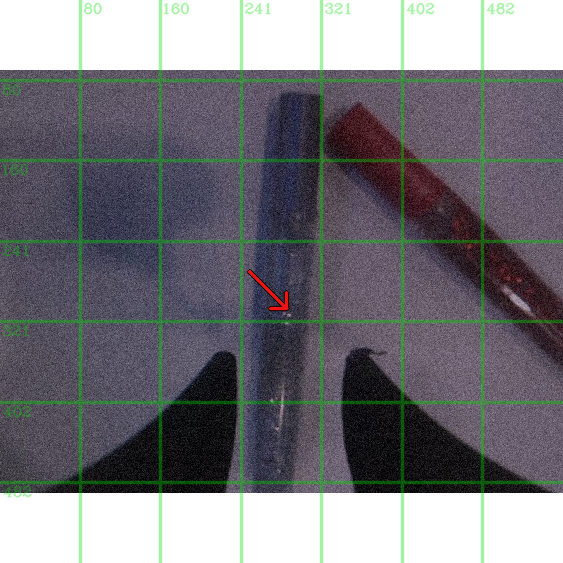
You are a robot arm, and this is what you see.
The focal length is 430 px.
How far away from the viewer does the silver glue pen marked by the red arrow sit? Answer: 5.1 inches
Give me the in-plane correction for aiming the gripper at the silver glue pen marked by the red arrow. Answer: left by 0.0 inches, up by 0.6 inches
